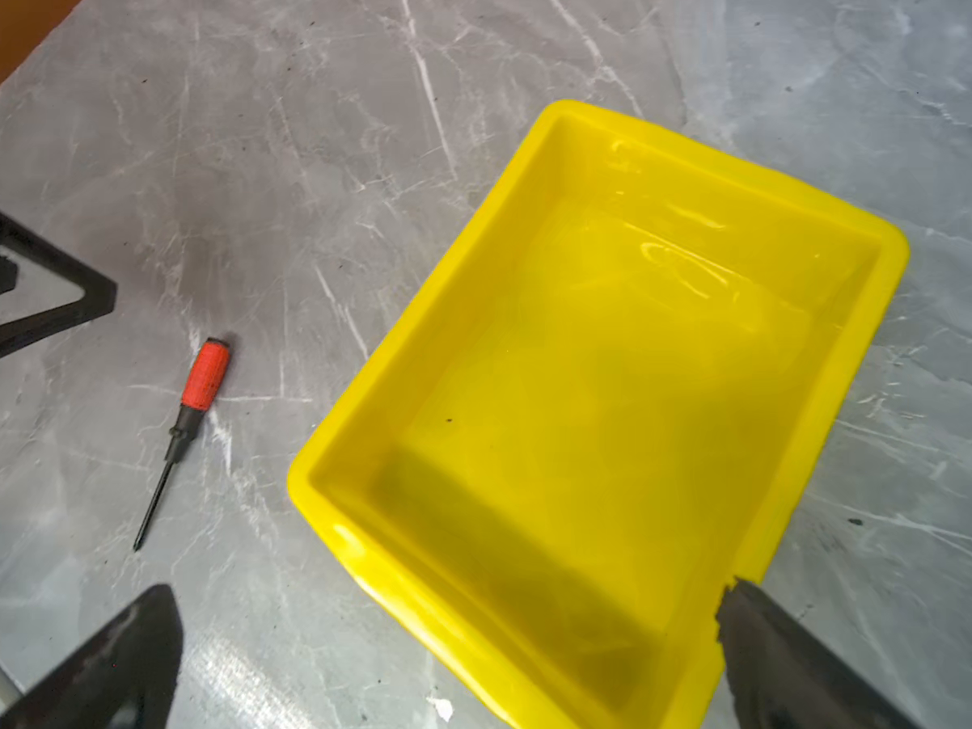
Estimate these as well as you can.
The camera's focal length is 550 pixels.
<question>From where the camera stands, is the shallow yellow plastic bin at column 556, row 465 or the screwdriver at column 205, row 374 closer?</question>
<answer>The shallow yellow plastic bin.</answer>
